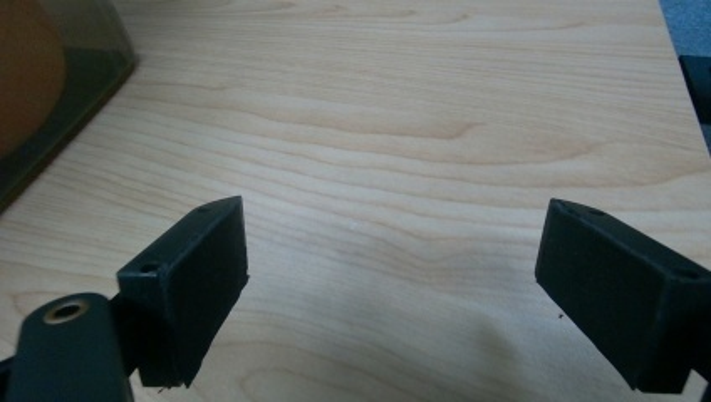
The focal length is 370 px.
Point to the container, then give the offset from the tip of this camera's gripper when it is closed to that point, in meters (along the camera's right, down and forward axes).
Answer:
(52, 92), offset (-0.158, -0.060, 0.066)

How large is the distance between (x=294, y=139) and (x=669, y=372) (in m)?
0.149

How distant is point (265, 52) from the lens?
0.715 feet

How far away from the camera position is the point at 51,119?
179 mm

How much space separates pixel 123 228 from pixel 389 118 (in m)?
0.126

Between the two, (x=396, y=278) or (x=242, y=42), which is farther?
(x=242, y=42)

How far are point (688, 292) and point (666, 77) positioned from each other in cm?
16.9

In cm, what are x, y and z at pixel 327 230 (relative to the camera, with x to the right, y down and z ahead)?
(-1.0, 1.1, 14.1)

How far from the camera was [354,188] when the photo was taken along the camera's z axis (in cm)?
15.2

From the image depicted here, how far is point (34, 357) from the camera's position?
49 millimetres

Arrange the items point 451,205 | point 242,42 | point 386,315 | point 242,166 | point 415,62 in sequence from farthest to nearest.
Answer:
point 242,42
point 415,62
point 242,166
point 451,205
point 386,315

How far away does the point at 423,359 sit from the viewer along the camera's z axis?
0.111m

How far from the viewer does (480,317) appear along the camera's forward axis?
0.385 feet

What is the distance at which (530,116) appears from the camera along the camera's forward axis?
16.8cm

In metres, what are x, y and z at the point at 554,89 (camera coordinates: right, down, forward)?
(0.098, -0.054, 0.178)

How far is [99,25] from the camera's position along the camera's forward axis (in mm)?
196

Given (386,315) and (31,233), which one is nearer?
(386,315)

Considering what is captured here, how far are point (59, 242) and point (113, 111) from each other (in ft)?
0.269
